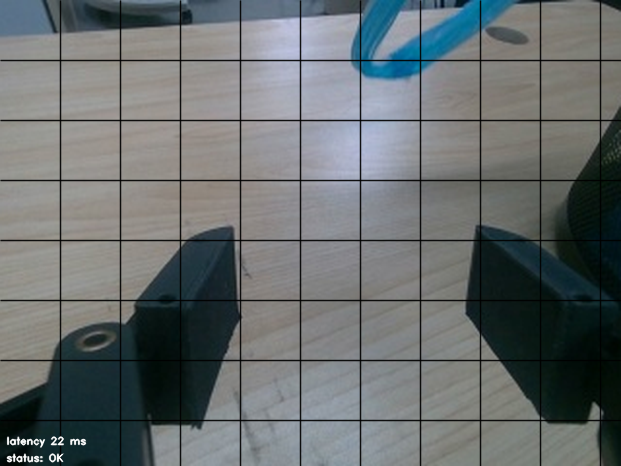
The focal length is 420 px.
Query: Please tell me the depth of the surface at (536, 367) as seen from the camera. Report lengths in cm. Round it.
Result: 8cm
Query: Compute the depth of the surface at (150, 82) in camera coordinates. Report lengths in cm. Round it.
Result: 32cm
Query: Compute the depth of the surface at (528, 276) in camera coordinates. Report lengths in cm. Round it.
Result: 8cm
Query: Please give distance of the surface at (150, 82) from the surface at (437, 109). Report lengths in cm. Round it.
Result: 23cm
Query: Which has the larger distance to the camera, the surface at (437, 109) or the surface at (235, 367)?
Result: The surface at (437, 109)
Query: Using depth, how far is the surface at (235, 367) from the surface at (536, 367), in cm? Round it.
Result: 13cm
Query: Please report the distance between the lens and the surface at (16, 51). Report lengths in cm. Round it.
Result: 34cm
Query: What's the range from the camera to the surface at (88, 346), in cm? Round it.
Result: 7cm
